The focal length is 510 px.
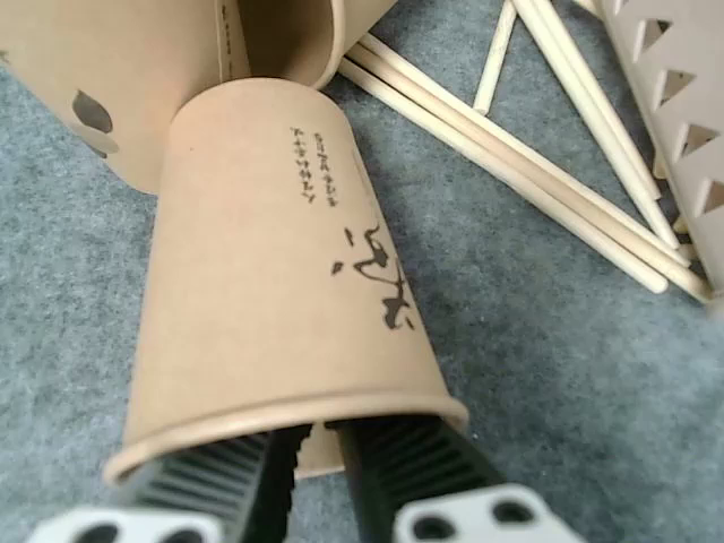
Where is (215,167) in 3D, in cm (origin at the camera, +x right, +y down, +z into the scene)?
(-3.3, -2.4, 11.5)

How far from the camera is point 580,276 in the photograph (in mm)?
158

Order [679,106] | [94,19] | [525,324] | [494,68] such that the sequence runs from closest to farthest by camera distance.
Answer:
1. [94,19]
2. [679,106]
3. [525,324]
4. [494,68]

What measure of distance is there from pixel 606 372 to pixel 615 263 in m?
0.03

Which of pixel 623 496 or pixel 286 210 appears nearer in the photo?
pixel 286 210

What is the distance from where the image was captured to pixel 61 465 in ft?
0.48

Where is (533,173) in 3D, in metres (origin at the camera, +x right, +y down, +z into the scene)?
(0.055, -0.032, 0.164)

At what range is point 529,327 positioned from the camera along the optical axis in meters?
0.15

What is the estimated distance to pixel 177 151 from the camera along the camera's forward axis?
0.13 metres

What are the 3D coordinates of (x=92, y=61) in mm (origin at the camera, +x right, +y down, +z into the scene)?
(-55, -43, 105)

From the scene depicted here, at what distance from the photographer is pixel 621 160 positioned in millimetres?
163

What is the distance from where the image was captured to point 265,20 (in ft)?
0.51

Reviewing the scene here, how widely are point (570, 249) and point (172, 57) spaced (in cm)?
12.4

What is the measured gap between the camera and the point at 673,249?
0.515ft

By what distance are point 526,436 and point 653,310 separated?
0.179 ft

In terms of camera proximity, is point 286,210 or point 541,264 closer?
point 286,210

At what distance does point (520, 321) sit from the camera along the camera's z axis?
0.505ft

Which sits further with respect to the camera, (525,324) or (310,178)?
(525,324)

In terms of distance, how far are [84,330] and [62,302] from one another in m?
0.01

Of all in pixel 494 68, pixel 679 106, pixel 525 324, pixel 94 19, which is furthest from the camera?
pixel 494 68

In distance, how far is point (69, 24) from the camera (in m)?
0.10

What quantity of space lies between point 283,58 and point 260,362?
4.17 inches

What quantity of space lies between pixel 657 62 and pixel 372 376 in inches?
4.61
